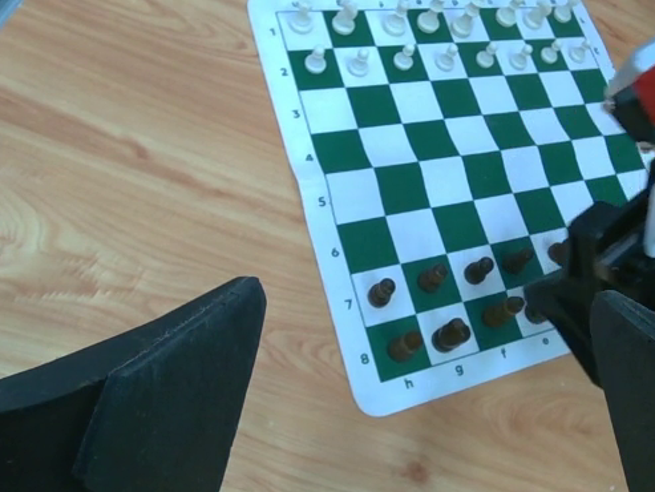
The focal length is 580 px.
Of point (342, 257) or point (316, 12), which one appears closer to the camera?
point (342, 257)

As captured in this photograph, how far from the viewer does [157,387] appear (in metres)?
0.101

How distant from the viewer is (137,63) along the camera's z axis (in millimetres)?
419

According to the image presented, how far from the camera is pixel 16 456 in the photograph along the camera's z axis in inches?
2.74

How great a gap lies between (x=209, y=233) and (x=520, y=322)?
0.732 feet

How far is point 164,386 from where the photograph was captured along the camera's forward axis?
103 millimetres

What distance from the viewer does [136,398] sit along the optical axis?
0.310 ft

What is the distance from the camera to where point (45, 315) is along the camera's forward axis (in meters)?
0.353

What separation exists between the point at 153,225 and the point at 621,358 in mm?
317

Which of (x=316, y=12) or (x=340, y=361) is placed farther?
(x=316, y=12)

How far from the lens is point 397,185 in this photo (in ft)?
1.377

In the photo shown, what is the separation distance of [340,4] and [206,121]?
0.506ft

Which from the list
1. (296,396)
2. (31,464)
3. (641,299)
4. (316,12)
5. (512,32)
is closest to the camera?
(31,464)

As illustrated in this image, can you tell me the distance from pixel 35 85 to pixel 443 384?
12.92 inches

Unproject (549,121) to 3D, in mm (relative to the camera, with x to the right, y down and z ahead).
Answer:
(193, -108, 473)

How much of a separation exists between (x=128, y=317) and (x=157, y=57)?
0.185 meters

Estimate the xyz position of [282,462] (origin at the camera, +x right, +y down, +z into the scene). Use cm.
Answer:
(-2.5, 12.5, 34.5)

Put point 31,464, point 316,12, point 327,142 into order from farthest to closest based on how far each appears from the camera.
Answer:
point 316,12 > point 327,142 > point 31,464

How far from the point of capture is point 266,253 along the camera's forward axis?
38.8 cm

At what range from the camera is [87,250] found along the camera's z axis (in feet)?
1.212

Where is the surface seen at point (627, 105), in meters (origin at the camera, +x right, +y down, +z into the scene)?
(0.106, -0.050, 0.187)

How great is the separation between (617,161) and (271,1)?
32.2 cm

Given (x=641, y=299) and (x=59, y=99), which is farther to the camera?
(x=59, y=99)
